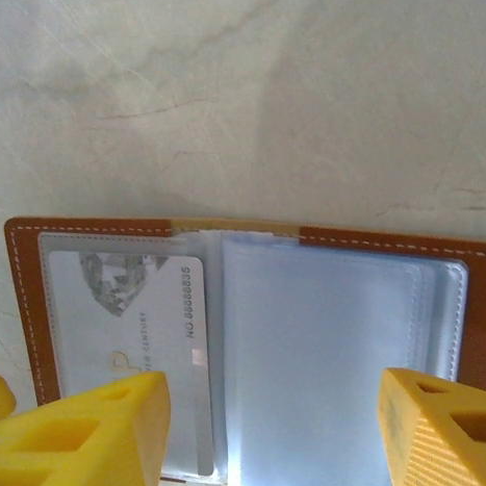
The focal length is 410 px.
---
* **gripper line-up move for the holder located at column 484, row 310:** 5.5 cm right / 1.0 cm up
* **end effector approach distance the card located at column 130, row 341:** 4.2 cm
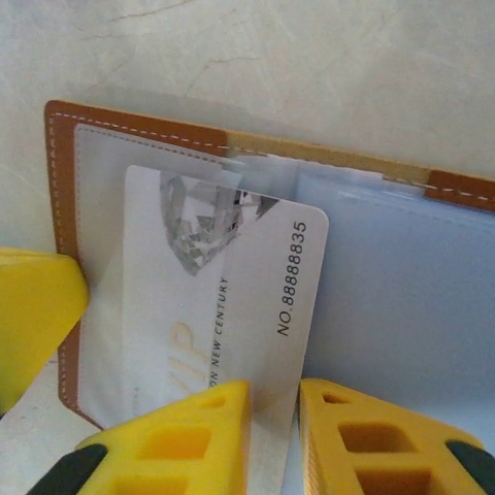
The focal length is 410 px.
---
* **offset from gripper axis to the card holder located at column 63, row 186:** 6.0 cm left / 3.7 cm up
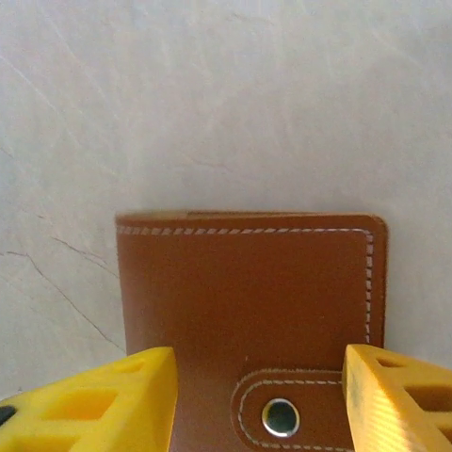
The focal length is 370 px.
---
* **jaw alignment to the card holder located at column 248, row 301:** 0.3 cm left / 1.3 cm up
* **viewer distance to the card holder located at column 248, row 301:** 9.6 cm
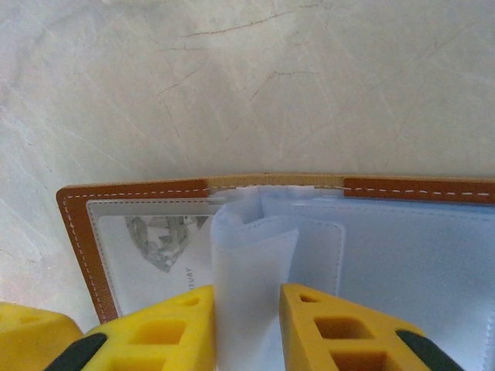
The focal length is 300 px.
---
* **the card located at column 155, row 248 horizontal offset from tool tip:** 3.6 cm left
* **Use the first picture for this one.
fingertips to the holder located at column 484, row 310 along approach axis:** 1.8 cm
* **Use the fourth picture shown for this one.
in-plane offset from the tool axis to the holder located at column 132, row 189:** 4.2 cm left / 2.3 cm up
